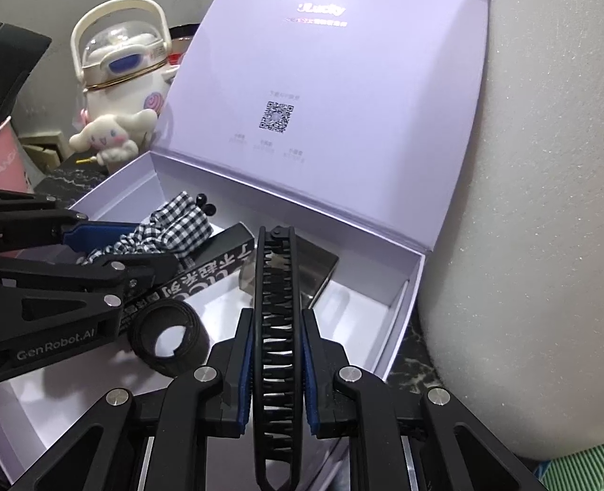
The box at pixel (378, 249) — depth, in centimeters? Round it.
16

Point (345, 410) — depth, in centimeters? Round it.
7

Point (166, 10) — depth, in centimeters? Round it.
33

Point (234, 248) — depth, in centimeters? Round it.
18

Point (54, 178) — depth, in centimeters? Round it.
29

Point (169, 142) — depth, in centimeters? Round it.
20

